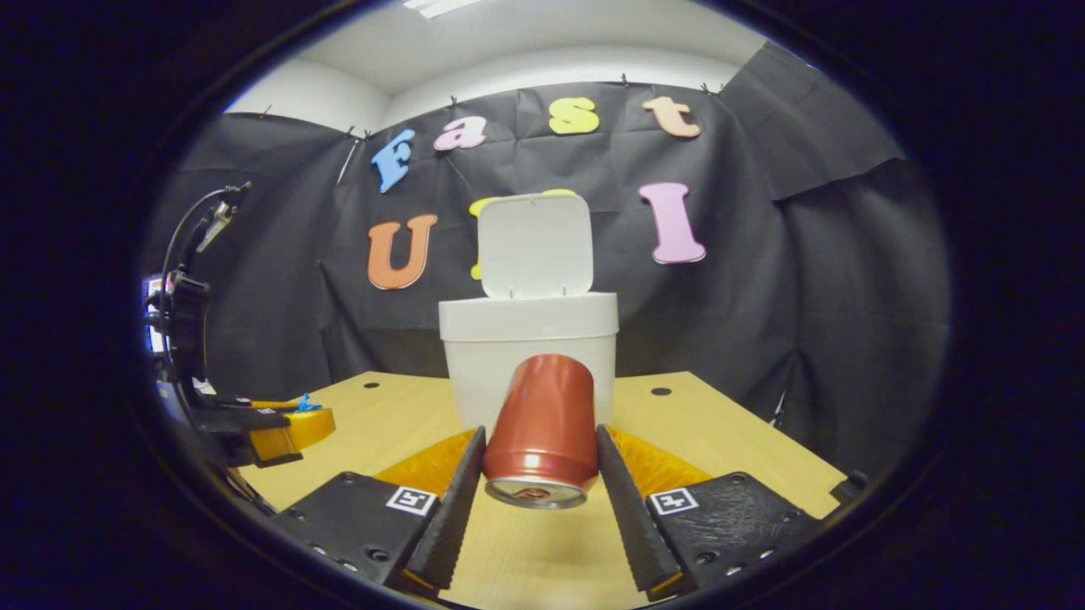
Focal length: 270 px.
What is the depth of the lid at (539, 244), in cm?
45.8
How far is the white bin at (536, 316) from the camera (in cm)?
27.6
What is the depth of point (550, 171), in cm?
78.2
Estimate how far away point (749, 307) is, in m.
0.669
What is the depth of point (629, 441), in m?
0.118
